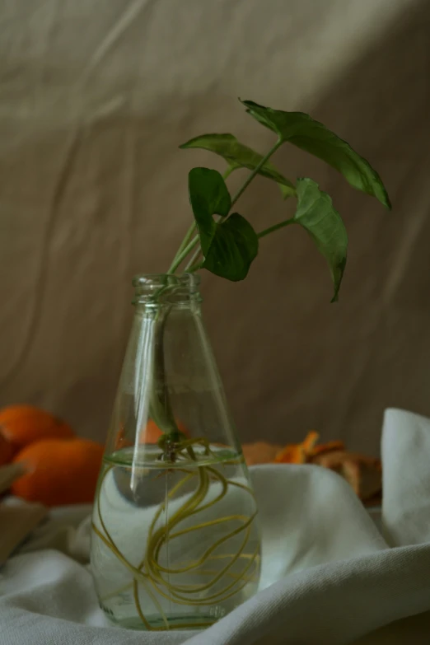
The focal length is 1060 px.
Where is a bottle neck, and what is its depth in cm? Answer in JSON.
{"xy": [166, 291], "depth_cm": 50.3}
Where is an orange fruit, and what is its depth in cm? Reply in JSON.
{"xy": [59, 471], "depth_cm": 76.8}
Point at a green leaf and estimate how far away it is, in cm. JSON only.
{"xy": [322, 147], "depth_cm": 49.3}
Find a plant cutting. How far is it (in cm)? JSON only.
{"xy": [182, 393], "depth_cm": 50.5}
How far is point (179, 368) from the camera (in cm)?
50.8
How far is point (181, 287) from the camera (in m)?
0.505
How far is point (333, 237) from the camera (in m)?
0.471
